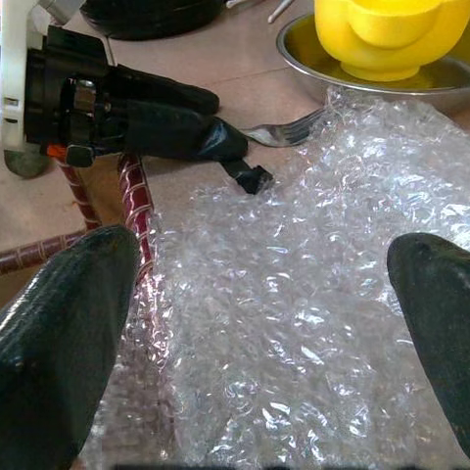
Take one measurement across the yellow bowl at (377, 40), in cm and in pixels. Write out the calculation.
Physical span: about 9.0 cm
Edges: (319, 40), (458, 40)
Apparent span = 458 - 319 = 139 px
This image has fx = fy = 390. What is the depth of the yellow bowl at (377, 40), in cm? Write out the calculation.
Depth = focal length * physical span / apparent span = 390 * 9.0 / 139 = 25.3 cm
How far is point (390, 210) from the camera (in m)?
0.139
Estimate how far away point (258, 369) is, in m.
0.118
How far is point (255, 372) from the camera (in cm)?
11.7
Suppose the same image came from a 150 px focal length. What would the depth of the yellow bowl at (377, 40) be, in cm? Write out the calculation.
Depth = focal length * physical span / apparent span = 150 * 9.0 / 139 = 9.7 cm
